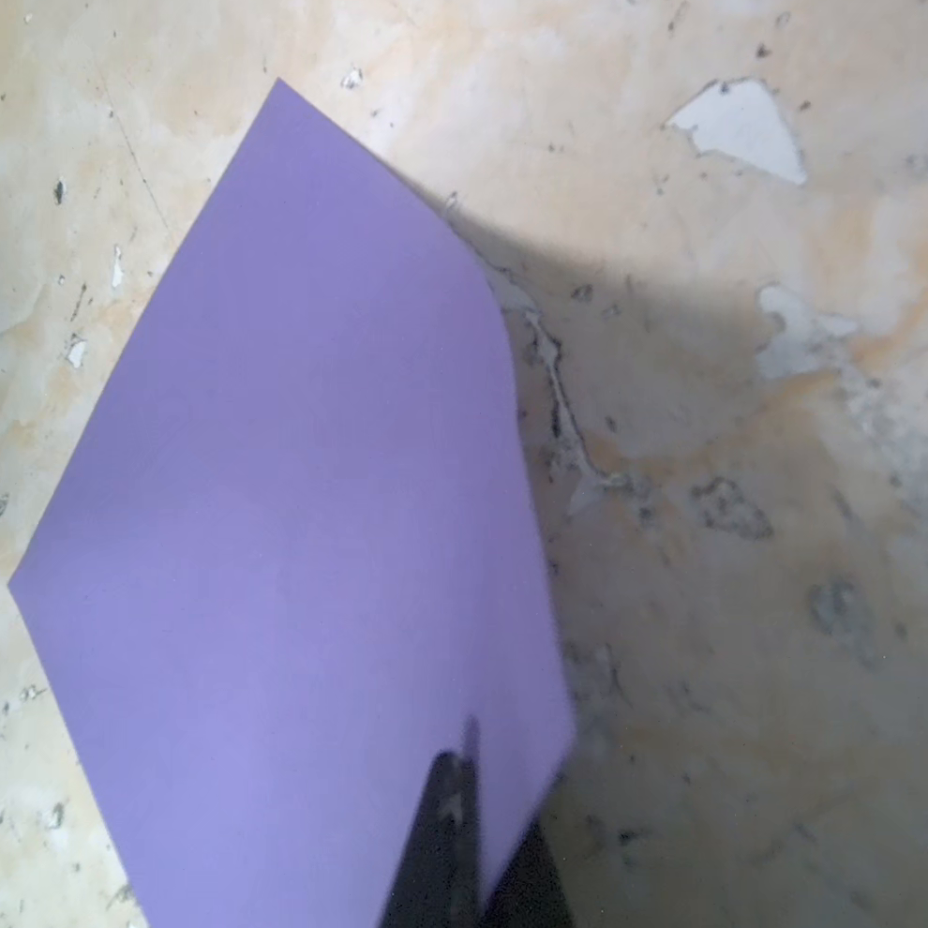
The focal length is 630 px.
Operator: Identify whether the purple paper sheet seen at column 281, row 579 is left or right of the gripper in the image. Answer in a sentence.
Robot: In the photo, the purple paper sheet seen at column 281, row 579 is found to the left of the gripper.
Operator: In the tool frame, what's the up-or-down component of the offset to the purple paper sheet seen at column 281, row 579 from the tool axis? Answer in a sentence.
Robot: In the gripper's frame, the purple paper sheet seen at column 281, row 579's up/down displacement from the approach line is 11mm up.
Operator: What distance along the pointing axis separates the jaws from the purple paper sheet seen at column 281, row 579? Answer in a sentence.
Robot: The approach-axis offset between the TCP and the purple paper sheet seen at column 281, row 579 is 31mm.
